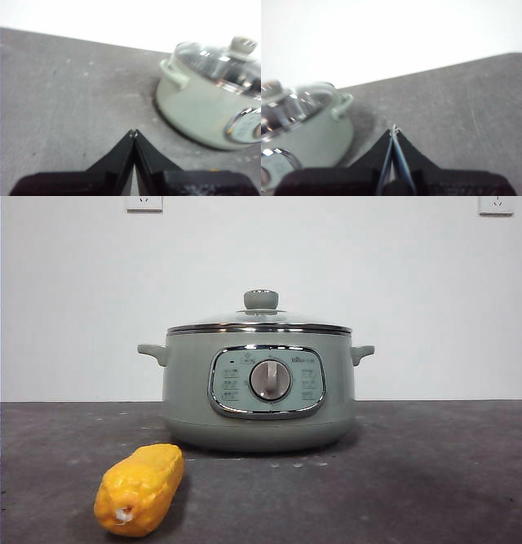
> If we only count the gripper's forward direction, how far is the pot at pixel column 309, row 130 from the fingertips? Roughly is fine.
about 17 cm
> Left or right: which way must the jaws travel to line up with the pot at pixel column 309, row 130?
left
